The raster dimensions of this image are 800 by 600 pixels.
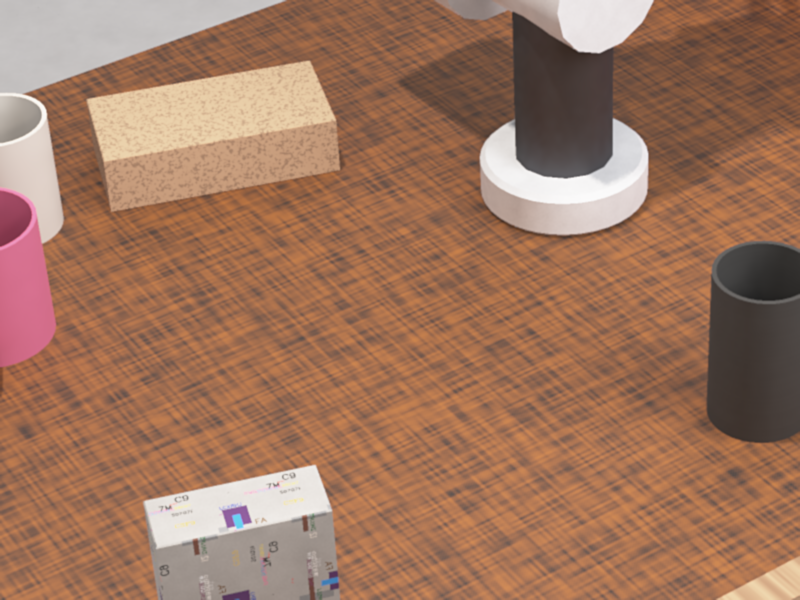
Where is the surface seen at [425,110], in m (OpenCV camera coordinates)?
(0.020, -0.148, 1.832)

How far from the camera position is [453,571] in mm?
1413

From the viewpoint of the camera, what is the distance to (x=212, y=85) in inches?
70.43

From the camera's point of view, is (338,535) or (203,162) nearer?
(338,535)

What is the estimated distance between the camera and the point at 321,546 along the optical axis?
4.038ft

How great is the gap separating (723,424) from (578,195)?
0.791 ft

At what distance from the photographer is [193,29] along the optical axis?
3.30 m

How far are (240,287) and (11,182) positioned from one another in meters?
0.18

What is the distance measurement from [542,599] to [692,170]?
1.540ft

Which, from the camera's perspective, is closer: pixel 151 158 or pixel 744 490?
pixel 744 490

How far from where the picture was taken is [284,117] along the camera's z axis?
5.732 feet

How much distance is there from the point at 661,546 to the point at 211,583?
1.062 feet

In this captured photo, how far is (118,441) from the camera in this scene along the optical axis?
5.009 ft

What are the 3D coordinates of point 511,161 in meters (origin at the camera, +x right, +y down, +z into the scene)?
(0.081, -0.101, 1.705)

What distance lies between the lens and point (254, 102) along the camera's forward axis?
1766 mm

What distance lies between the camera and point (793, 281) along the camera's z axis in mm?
1485

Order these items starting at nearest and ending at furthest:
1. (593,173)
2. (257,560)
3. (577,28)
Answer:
1. (257,560)
2. (577,28)
3. (593,173)
